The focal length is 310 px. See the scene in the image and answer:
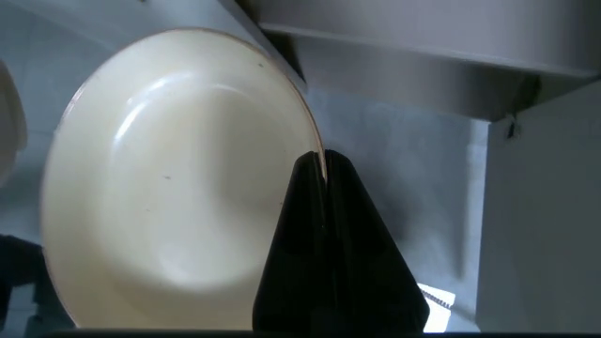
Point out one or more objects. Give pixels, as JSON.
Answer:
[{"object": "open cabinet shelf", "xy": [404, 122]}, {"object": "shallow dish", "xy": [178, 178]}]

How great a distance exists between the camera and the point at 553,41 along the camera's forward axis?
25.2cm

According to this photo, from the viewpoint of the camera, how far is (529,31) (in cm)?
25.5

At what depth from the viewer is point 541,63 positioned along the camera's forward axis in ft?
0.83
